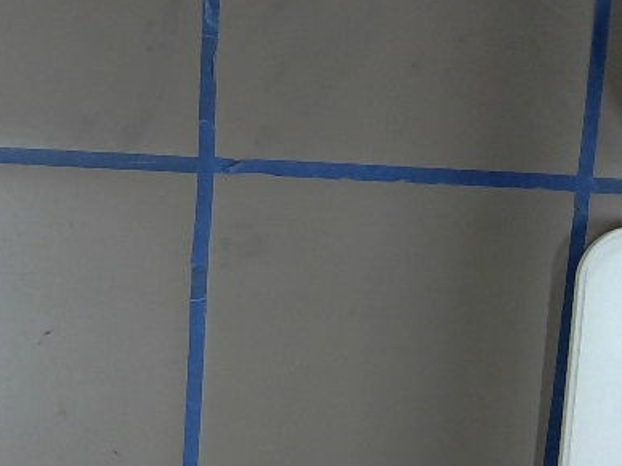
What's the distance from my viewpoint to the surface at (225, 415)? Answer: 0.478 m
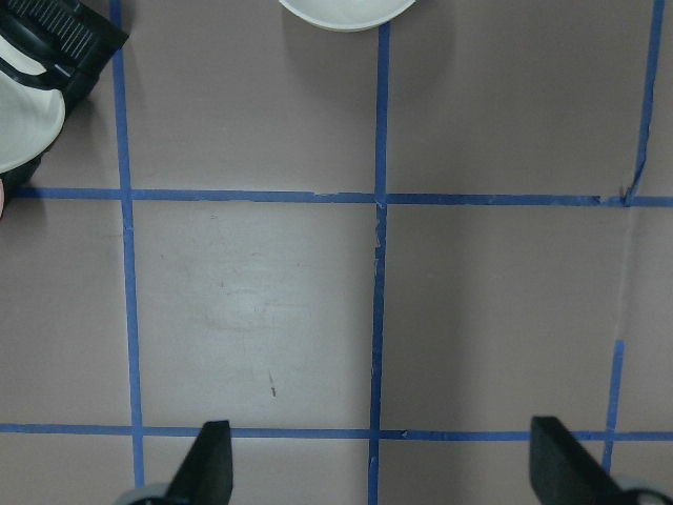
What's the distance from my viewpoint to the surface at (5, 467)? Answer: 0.503 m
